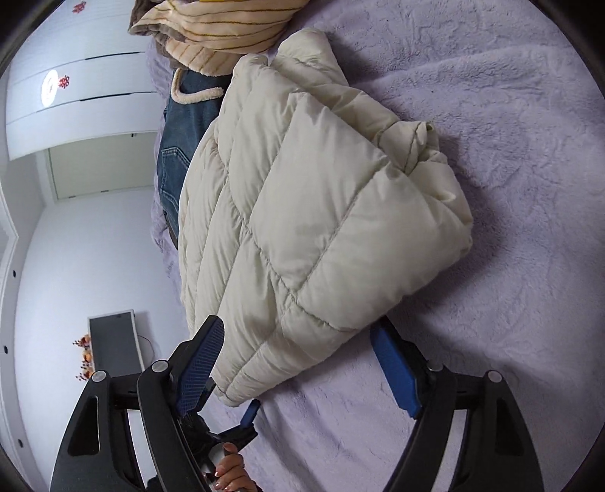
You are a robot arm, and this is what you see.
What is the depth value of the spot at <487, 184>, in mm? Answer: 67 mm
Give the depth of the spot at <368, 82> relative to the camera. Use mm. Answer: 106 mm
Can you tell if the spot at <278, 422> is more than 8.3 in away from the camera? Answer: yes
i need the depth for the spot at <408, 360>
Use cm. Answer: 7.1 cm
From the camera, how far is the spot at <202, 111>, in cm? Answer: 26.8 cm
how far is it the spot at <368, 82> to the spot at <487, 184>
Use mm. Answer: 91 mm
